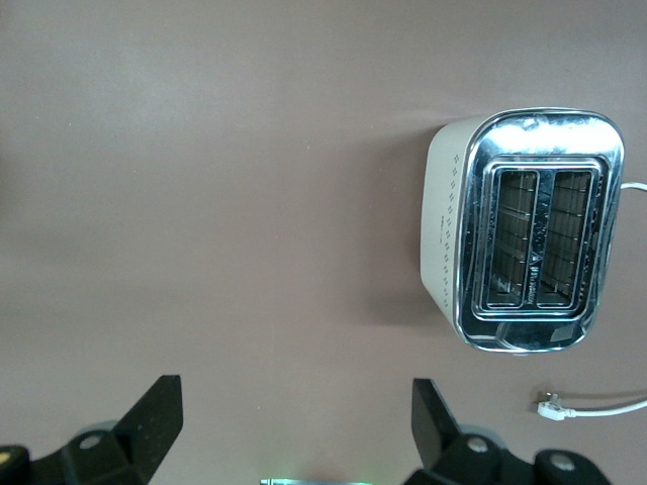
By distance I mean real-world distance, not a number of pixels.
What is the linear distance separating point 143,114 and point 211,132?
0.316 ft

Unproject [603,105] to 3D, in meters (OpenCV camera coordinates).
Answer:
(0.379, -0.190, 0.530)

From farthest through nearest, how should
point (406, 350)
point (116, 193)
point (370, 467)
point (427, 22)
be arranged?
point (370, 467) > point (406, 350) > point (116, 193) > point (427, 22)

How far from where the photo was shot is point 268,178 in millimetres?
551

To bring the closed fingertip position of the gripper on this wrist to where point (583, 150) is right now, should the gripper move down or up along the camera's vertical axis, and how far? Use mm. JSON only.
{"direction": "up", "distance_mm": 149}

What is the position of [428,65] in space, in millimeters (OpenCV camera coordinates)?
(136, -239, 518)

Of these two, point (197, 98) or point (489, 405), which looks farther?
point (489, 405)

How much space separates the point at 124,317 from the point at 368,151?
0.444m

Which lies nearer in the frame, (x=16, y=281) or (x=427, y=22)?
(x=427, y=22)

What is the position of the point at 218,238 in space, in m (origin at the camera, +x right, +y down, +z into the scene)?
(-0.156, -0.008, 0.570)

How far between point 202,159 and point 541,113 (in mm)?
416

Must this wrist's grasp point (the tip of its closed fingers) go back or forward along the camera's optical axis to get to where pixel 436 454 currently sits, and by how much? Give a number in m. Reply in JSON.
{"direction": "back", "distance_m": 0.049}

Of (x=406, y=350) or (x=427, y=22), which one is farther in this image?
(x=406, y=350)

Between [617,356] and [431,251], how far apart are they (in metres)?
0.385

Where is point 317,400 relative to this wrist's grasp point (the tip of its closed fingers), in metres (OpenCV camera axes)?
(-0.002, 0.193, 0.466)

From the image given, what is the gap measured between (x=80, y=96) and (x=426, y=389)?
1.946ft

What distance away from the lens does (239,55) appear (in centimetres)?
51.5

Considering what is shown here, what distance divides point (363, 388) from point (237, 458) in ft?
0.814

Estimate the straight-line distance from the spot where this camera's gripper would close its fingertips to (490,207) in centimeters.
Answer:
29.1

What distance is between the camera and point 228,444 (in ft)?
2.125

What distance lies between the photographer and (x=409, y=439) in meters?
0.647

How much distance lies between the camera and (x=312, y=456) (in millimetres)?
654

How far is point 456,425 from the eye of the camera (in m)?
0.116

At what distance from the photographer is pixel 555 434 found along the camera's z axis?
0.645 meters

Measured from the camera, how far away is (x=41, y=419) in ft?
2.089

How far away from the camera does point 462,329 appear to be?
41.3cm

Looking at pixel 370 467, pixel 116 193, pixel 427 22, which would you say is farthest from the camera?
pixel 370 467
